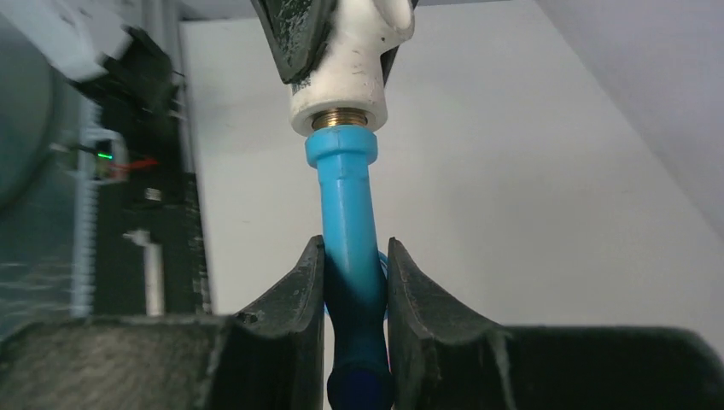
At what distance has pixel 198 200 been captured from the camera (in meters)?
0.457

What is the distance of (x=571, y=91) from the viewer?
2.117 ft

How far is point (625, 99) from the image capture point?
0.654 metres

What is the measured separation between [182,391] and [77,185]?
20.86 inches

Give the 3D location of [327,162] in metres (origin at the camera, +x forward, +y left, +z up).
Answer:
(0.133, 0.014, 0.015)

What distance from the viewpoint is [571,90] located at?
64.8 centimetres

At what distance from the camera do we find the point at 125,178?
452mm

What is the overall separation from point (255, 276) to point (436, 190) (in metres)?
0.261

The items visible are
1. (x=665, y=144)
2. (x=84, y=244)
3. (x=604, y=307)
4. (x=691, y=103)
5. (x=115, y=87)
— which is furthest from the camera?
(x=665, y=144)

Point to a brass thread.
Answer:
[341, 119]

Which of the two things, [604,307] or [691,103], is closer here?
[604,307]

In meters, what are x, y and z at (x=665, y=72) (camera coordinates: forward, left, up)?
(0.592, -0.488, 0.216)

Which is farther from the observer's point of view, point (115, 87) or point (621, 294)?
point (621, 294)

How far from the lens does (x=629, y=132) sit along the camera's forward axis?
615 mm

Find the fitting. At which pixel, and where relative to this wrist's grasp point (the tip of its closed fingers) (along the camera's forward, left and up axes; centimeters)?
(337, 81), offset (-2.3, 0.8, 5.9)

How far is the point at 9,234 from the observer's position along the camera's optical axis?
1.326 feet

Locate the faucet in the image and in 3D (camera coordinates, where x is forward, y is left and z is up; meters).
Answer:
(347, 218), at (0.128, 0.006, -0.005)

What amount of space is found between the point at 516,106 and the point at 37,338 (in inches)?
26.18

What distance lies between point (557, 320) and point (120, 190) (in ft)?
1.813

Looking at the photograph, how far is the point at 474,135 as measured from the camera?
567 millimetres
